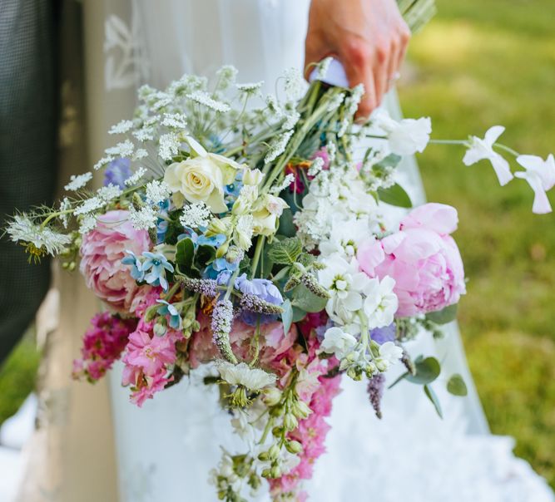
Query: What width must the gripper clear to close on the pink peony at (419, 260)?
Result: Roughly 9.0 cm.
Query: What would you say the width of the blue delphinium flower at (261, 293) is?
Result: Maybe 4.3 cm.
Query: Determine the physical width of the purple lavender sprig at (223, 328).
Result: Looks like 1.4 cm.
